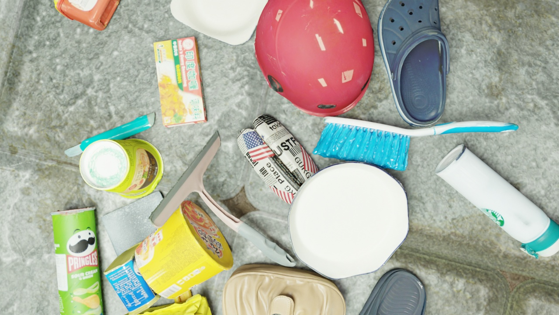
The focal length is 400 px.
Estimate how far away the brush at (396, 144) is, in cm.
66.9
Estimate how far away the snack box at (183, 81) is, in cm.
73.5
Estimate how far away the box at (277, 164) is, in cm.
71.4
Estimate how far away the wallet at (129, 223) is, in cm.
72.9
